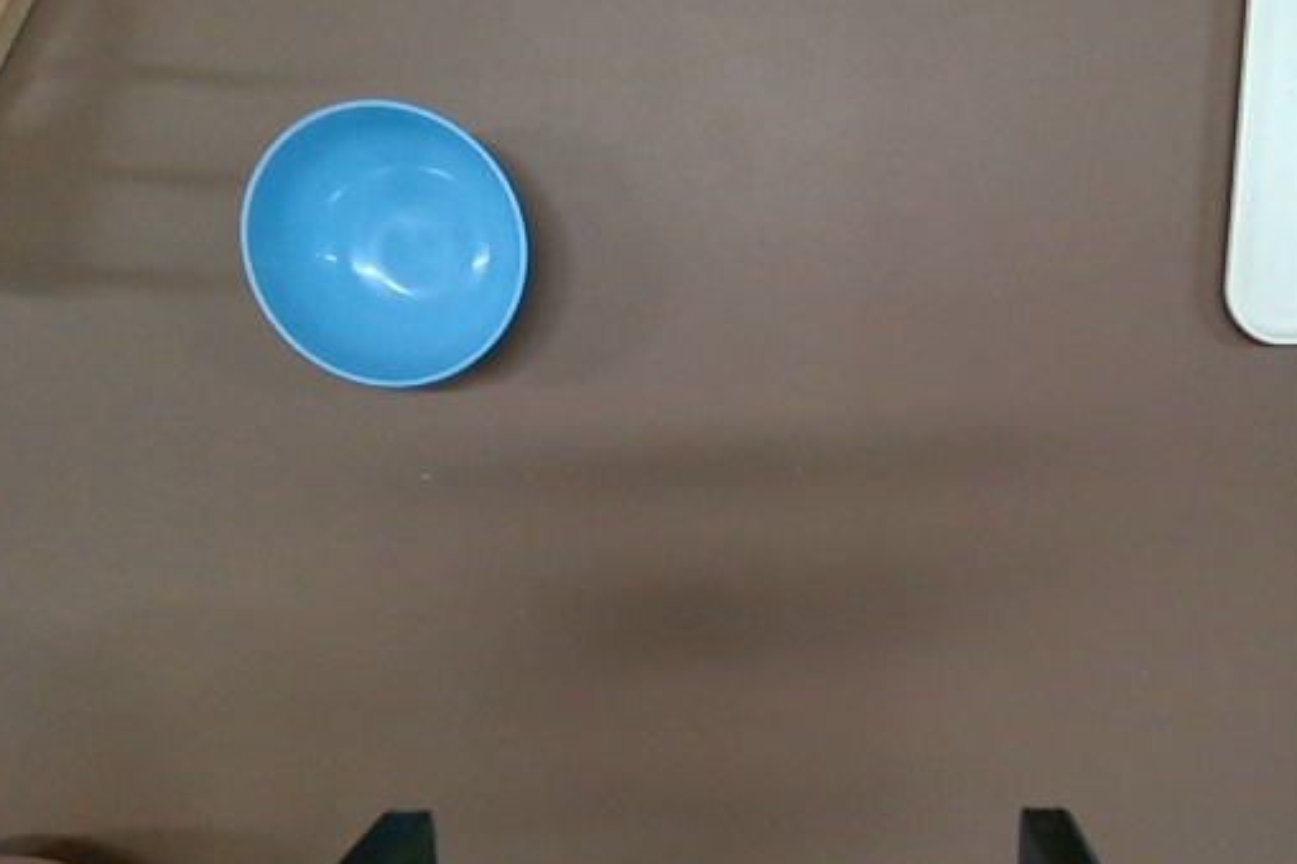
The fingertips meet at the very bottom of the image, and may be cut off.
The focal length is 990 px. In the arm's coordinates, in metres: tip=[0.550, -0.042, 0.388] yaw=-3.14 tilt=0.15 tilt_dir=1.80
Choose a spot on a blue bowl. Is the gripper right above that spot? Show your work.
Blue bowl: at (386, 253)
Going straight down, the gripper lands at: (747, 403)
Gap right in the image ≈ -0.185 m
Gap up in the image ≈ 0.085 m
Image right, in the arm's axes = (cos(yaw), sin(yaw)) = (cos(-3.14), sin(-3.14)) = (-1.000, -0.002)
Image up, in the arm's axes = (-sin(yaw), cos(yaw)) = (0.002, -1.000)
Move = gap right × image right + gap up × image up = -0.185 × (-1.000, -0.002) + 0.085 × (0.002, -1.000) = (0.185, -0.085) m
Goal = tip + move = (0.550, -0.042) + (0.185, -0.085) = (0.735, -0.127) m
Length of the move = √(0.185² + (-0.085)²) = 0.204 m
Lined up (within 0.02 m)? 0.204 ≥ 0.02, so no
